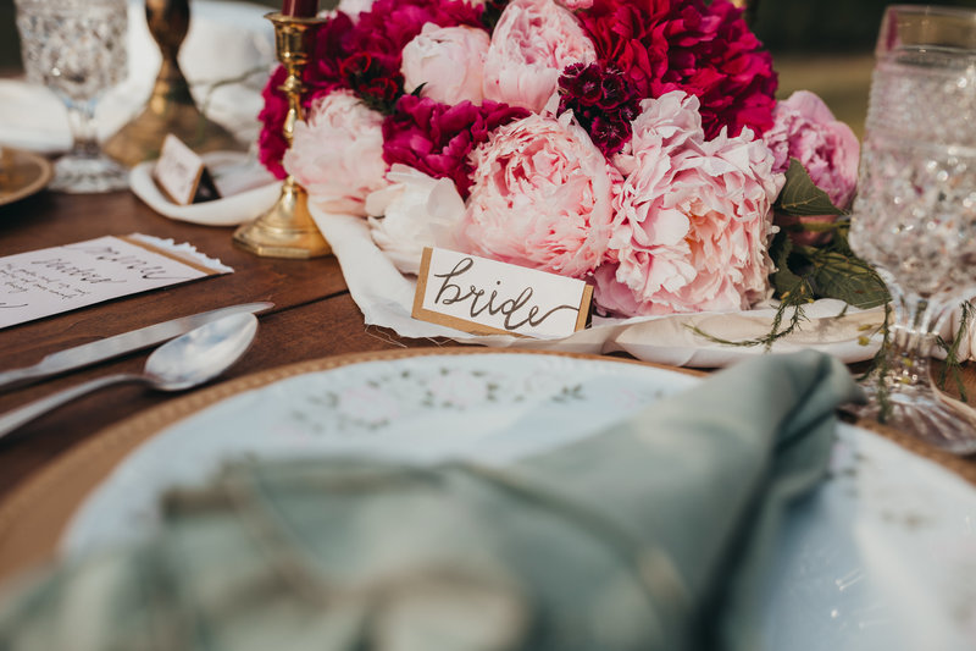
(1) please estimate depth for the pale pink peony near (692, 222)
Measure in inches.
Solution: About 23.0 inches.
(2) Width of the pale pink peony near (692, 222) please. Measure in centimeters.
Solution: It's about 9.7 centimeters across.
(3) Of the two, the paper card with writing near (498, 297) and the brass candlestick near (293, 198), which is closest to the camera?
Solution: The paper card with writing is the nearer one.
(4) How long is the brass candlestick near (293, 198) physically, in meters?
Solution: Around 0.148 meters long.
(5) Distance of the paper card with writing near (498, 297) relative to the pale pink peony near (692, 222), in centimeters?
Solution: Roughly 10.6 centimeters in a straight line.
